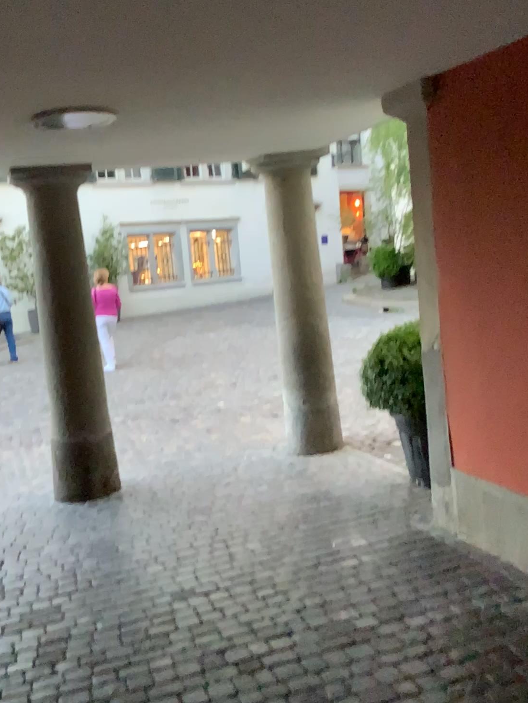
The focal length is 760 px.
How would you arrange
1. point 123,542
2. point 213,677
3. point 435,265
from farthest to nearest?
point 123,542 > point 435,265 > point 213,677

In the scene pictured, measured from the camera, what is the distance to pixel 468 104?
3192 millimetres

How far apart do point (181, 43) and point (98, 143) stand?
1.80m

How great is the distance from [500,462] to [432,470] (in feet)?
1.94

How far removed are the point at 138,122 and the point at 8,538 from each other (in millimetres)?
2459

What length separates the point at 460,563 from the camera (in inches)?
135

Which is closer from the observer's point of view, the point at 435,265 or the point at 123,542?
the point at 435,265

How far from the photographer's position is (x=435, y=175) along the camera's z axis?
347cm

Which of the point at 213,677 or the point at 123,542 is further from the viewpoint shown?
the point at 123,542

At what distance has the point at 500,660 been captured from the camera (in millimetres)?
2609

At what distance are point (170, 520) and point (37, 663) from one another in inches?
65.2

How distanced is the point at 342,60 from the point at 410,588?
214 cm

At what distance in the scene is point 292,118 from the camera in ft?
13.3

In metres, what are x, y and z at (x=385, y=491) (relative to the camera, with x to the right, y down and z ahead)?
(0.72, 0.84, 4.58)

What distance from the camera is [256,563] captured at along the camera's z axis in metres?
3.67

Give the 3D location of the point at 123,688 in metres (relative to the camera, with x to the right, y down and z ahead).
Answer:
(-0.48, 1.16, 2.62)

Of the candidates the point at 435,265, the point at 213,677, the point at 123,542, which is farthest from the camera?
the point at 123,542

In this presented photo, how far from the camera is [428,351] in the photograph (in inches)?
152

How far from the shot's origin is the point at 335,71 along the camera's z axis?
9.92ft

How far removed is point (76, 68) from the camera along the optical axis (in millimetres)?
2560

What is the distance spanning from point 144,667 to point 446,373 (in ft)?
6.36

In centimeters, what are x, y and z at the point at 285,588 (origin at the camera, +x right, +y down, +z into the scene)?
(9, 104, 334)
